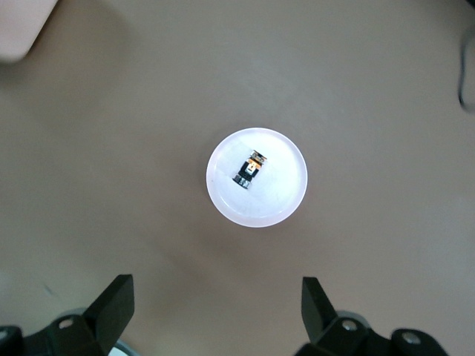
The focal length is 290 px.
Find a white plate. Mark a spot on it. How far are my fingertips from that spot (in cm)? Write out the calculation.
Where the fingertips would meet: pixel (220, 283), depth: about 16.4 cm
White plate: pixel (274, 194), depth: about 54.2 cm
Forward = object depth - fingertip depth = 54.2 - 16.4 = 37.8 cm
Right of the fingertips: about 7.8 cm
Down from the fingertips: about -3.1 cm
Distance = sqrt(forward^2 + right^2 + down^2) = sqrt(37.8^2 + 7.8^2 + (-3.1)^2) = 38.7 cm
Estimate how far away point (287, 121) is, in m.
0.524
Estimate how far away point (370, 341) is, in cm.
10.0
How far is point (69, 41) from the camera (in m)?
0.529
